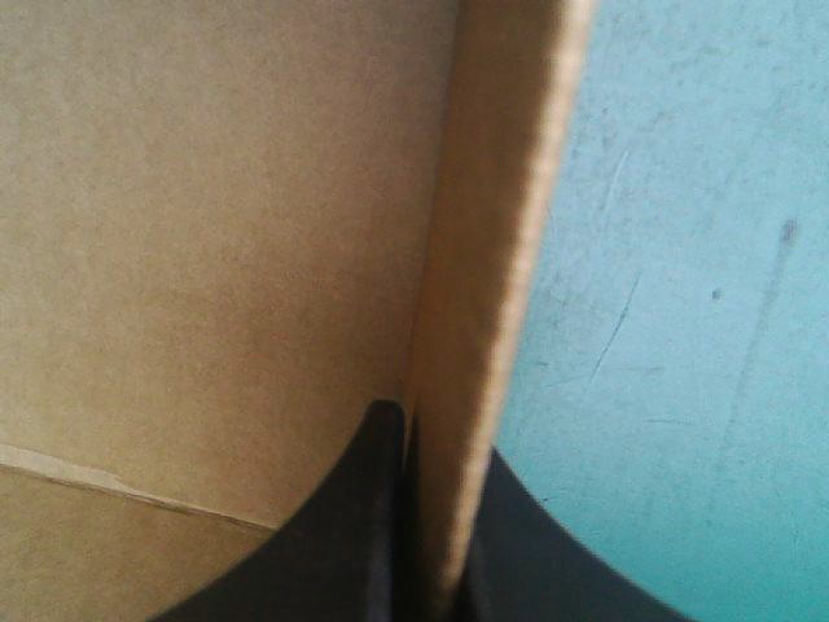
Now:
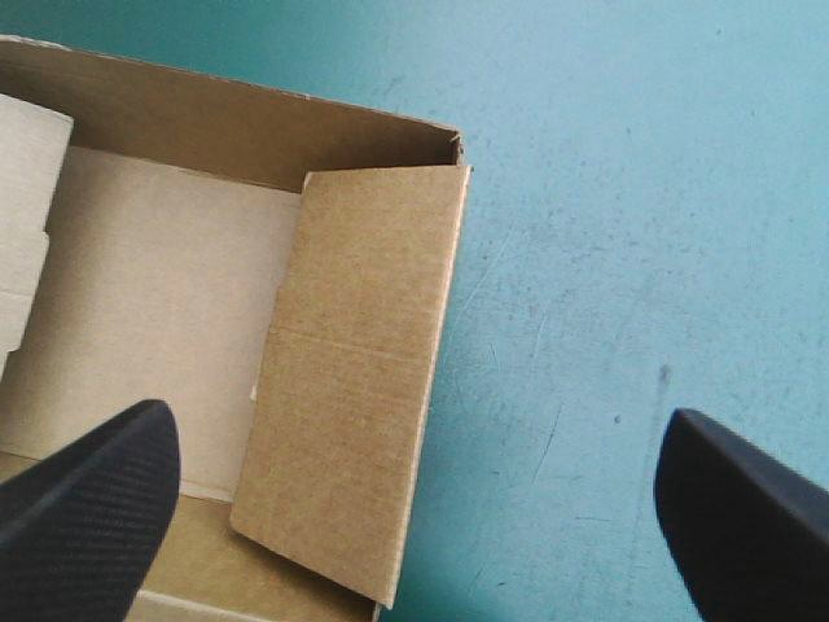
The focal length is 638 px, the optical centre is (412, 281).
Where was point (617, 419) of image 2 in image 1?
[716, 293]
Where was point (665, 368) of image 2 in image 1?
[790, 224]
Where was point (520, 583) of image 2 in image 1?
[570, 498]
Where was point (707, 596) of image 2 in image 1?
on the gripper
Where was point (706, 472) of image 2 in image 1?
on the gripper
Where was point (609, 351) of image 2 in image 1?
[713, 201]
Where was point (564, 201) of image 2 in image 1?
out of view
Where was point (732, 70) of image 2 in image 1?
out of view
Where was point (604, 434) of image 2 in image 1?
[695, 315]
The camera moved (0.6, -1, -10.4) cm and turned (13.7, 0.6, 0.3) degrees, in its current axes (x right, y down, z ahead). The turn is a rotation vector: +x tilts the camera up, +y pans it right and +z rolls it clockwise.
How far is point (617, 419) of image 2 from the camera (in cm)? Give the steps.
Match in image 1: (716, 293)
Lens distortion: small
Corrected for the turn = (716, 293) rotated by (-13.7, -0.6, -0.3) degrees = (718, 447)
Parallax in x = 718 − 617 = 101 px
Pixels from centre = 718 − 412 = 306 px
Depth = (focal length × move right − pixels from centre × move ahead) ÷ parallax = (638 × 0.6 − 306 × (-10.4)) ÷ 101 = (382.8 − (-3182.4)) ÷ 101 = 3565.2 ÷ 101 = 35.3 cm
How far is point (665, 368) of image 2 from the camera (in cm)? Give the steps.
Match in image 1: (790, 224)
Lens distortion: small
Corrected for the turn = (790, 224) rotated by (-13.7, -0.6, -0.3) degrees = (784, 375)
Parallax in x = 784 − 665 = 119 px
Pixels from centre = 784 − 412 = 372 px
Depth = (focal length × move right − pixels from centre × move ahead) ÷ parallax = (638 × 0.6 − 372 × (-10.4)) ÷ 119 = (382.8 − (-3868.8)) ÷ 119 = 4251.6 ÷ 119 = 35.7 cm
